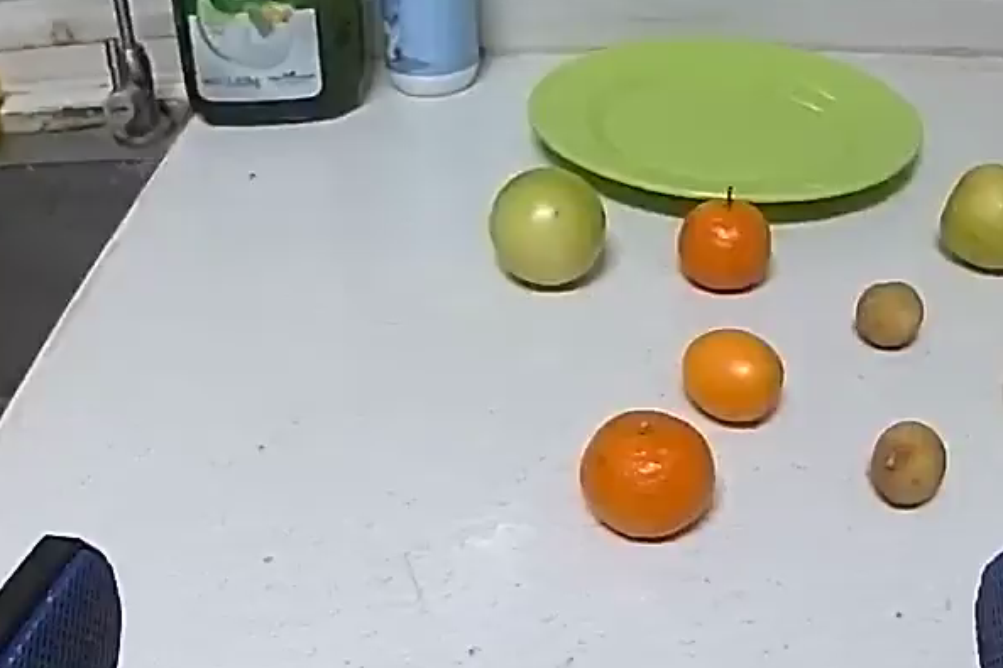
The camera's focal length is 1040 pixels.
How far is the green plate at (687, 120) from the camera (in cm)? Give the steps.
Real size ≈ 21.9 cm
Edge pixels: (530, 103), (920, 137)
Apparent size = sqrt((920 - 530)^2 + (137 - 103)^2) = 391 px
Depth = focal length * real size / apparent size = 1040 * 21.9 / 391 = 58.3 cm
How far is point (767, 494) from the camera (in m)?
0.338
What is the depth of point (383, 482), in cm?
34.8
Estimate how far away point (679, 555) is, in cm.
31.6
